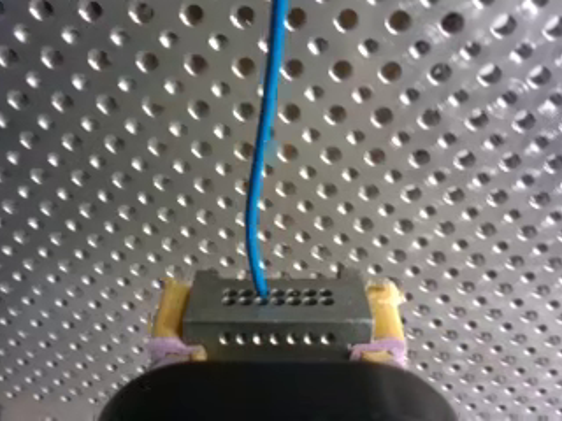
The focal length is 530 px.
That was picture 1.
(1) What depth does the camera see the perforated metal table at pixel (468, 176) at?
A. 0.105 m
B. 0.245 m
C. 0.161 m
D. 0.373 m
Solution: B.
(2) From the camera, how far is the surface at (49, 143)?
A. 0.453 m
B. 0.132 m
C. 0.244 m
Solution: C.
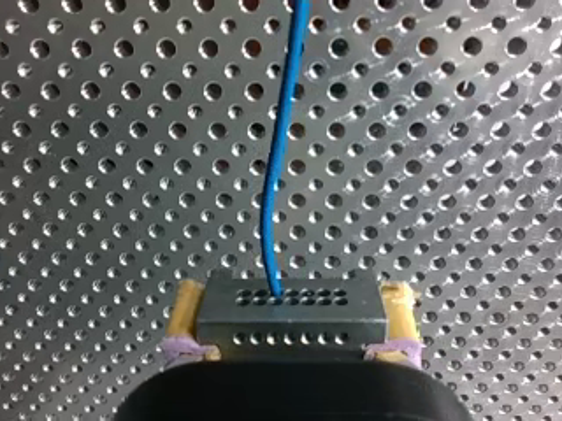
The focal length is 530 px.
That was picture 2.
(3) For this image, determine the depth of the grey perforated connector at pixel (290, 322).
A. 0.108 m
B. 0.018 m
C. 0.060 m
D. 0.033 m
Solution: A.
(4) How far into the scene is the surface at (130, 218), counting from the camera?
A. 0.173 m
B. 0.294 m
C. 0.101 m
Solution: B.
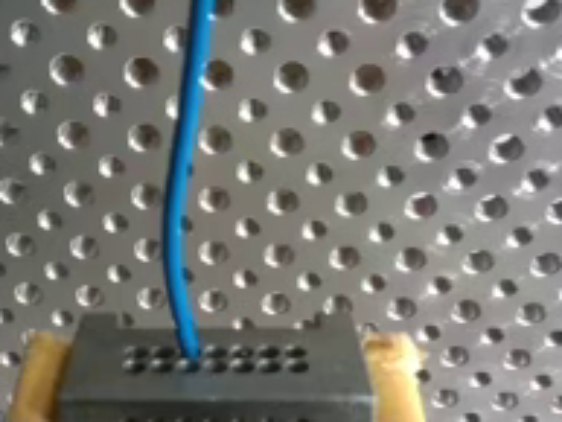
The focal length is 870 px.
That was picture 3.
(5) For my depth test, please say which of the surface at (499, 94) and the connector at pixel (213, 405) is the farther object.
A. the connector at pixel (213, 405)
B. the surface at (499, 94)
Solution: B.
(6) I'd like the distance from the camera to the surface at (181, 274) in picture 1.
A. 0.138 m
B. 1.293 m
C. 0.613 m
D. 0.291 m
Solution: D.
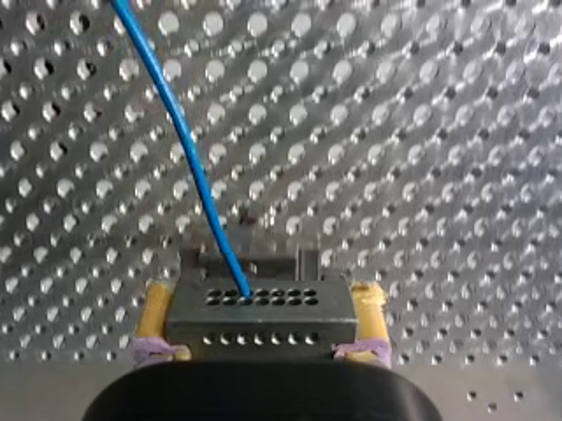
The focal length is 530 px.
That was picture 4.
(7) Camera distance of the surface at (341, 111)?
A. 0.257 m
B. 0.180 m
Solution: A.
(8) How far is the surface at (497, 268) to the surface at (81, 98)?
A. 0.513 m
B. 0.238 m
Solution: B.
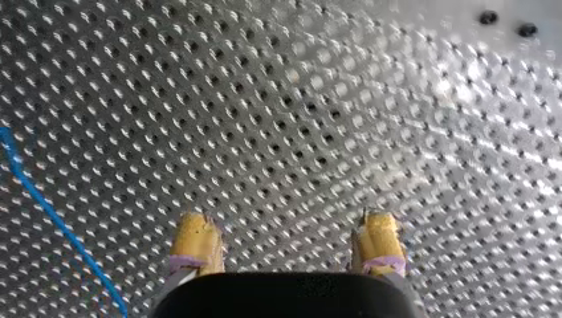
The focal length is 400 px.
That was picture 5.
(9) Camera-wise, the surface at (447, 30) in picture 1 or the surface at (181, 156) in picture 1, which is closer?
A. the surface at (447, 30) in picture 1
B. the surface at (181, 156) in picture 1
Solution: A.
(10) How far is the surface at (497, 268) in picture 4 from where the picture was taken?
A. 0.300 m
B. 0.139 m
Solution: A.
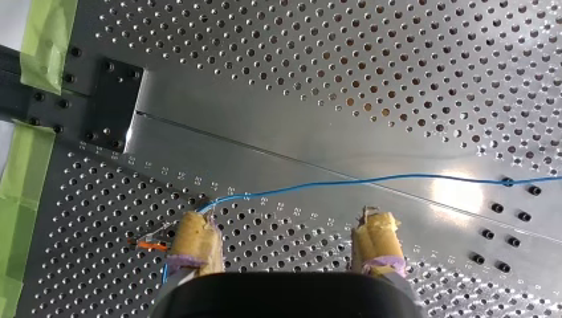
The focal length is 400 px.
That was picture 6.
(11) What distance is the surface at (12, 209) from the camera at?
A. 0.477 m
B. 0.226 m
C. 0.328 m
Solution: A.
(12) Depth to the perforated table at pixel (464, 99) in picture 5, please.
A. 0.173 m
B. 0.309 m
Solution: B.
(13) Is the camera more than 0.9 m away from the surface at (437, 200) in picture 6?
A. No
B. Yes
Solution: A.
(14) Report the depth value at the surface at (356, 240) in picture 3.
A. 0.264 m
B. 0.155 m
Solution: A.
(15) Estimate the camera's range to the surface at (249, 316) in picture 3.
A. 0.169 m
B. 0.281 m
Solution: B.
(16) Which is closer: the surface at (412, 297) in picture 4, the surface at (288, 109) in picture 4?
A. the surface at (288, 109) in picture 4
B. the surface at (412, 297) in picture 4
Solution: A.
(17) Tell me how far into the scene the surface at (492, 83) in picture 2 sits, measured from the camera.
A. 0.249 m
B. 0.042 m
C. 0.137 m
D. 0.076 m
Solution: A.
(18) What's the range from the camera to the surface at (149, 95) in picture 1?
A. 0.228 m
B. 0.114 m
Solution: A.
